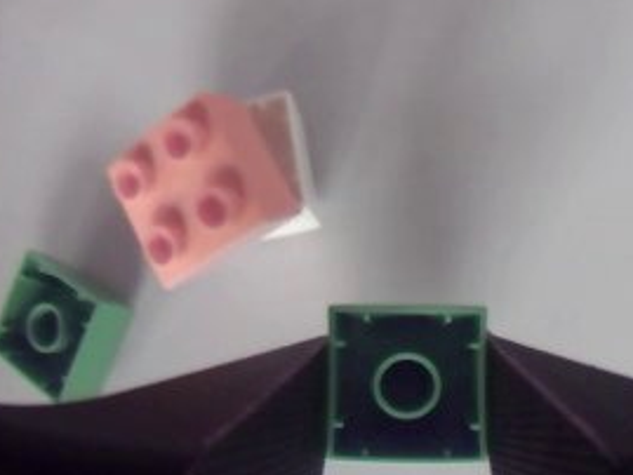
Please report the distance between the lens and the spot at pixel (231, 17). 170mm.
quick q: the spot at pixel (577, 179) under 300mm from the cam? Yes.
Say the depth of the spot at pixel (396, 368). 97mm.
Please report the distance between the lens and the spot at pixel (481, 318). 95mm.
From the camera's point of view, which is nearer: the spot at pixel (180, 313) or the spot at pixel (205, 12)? The spot at pixel (180, 313).
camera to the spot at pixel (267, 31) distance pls 166mm.
